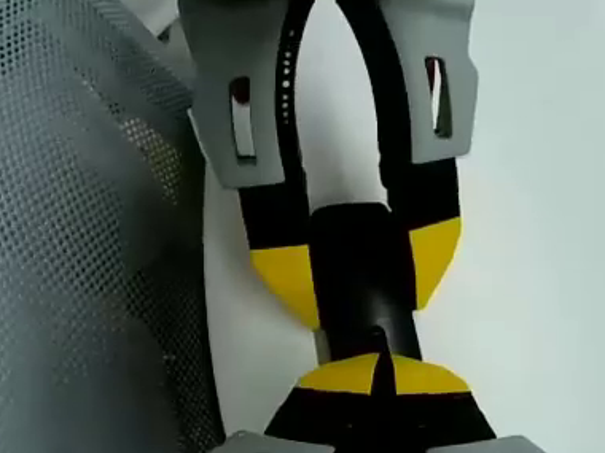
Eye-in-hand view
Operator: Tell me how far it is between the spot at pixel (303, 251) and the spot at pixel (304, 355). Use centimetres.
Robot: It comes to 5.7 centimetres.
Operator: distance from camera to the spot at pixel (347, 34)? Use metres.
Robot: It's 0.230 metres away.
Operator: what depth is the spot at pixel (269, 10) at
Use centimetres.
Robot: 8.6 centimetres, roughly.
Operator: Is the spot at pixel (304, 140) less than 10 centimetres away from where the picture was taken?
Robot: No
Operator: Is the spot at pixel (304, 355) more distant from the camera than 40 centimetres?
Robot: No
